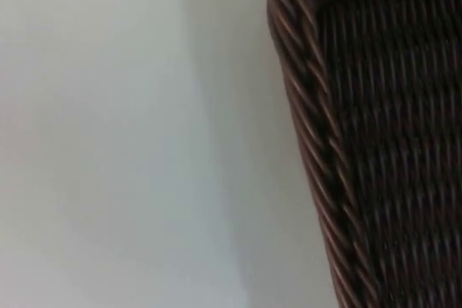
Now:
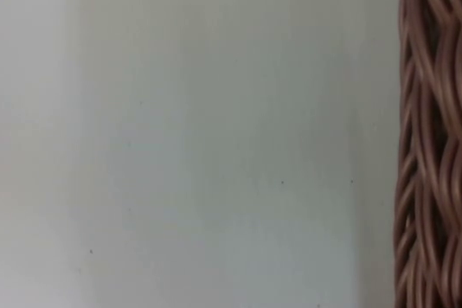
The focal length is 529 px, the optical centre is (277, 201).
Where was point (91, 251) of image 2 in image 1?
out of view
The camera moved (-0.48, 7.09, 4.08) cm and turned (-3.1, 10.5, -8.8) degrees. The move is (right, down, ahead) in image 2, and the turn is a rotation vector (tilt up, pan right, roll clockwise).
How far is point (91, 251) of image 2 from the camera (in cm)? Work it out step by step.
In image 1: out of view, so can't triangulate
Depth by eye ≈ 21.3 cm
